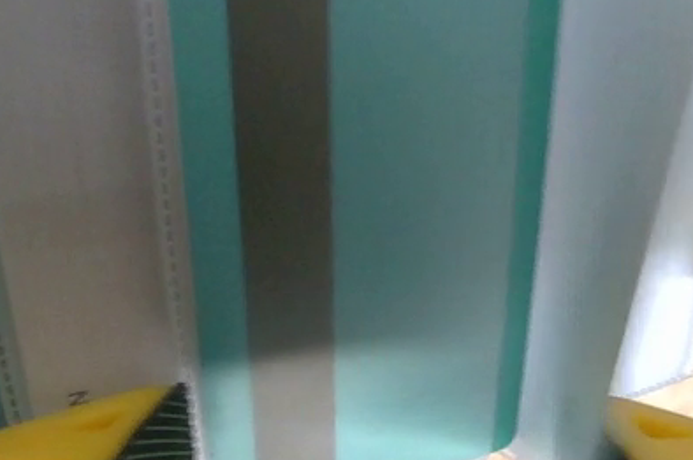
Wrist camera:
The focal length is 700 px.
**Work out how much the end effector should move sideways and vertically to point at the teal card at pixel (430, 222). In millimetres, please. Don't use digits.**
eight millimetres to the right / sixteen millimetres up

**Tell me how much farther the gripper must advance to line up with the teal card at pixel (430, 222). In millimetres, please. Don't use digits.**
twenty-seven millimetres

